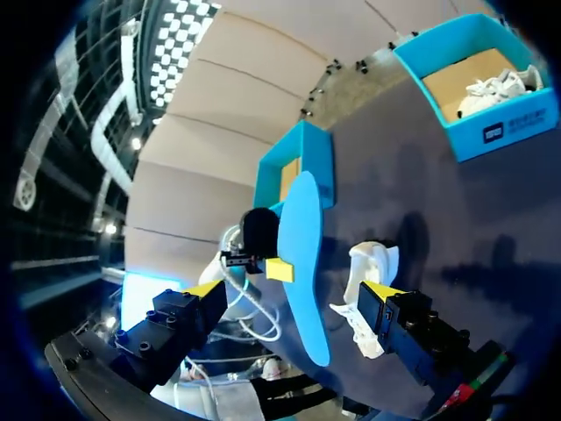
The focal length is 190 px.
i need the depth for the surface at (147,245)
approx. 145.8 cm

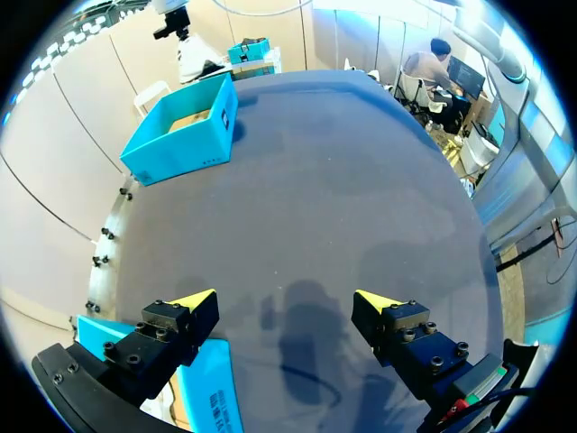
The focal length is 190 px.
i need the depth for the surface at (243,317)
approx. 28.8 cm

